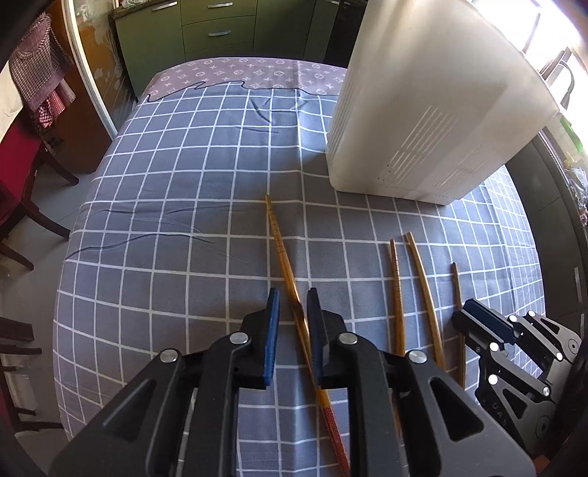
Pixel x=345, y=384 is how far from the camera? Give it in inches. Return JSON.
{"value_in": 2.7}
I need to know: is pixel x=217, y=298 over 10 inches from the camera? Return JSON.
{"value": false}
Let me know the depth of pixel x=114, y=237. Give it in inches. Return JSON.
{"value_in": 5.2}
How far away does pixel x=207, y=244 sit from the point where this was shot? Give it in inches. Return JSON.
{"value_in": 5.6}
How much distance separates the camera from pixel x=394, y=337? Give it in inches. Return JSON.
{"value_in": 5.3}
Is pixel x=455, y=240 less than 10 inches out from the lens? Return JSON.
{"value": true}
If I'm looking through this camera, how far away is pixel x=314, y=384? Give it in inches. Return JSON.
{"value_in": 4.6}
